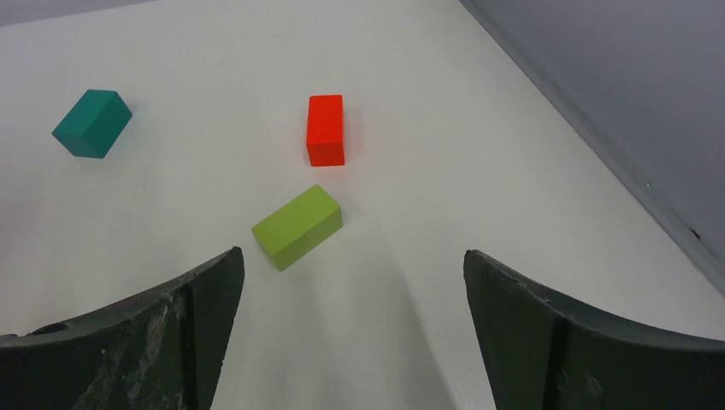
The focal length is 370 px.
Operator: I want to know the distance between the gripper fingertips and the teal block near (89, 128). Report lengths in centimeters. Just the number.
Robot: 24.3
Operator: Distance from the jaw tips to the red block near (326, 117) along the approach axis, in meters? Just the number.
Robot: 0.141
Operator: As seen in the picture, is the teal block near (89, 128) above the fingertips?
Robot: yes
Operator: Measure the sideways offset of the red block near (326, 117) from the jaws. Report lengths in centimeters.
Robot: 2.2 left
